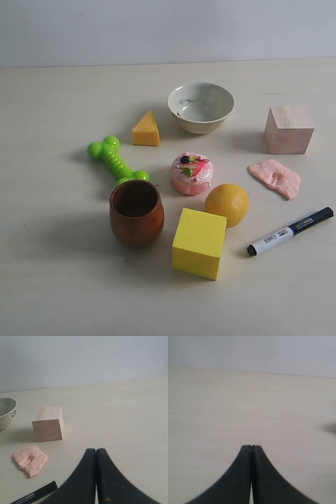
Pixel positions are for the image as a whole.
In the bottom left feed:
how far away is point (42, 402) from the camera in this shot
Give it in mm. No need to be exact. 593mm
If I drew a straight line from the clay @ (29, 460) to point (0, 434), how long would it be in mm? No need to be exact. 146mm
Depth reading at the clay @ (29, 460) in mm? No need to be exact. 367mm
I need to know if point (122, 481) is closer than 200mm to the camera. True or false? true
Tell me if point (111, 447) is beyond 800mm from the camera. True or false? false
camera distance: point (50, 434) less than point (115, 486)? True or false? false
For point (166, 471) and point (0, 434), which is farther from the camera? point (0, 434)
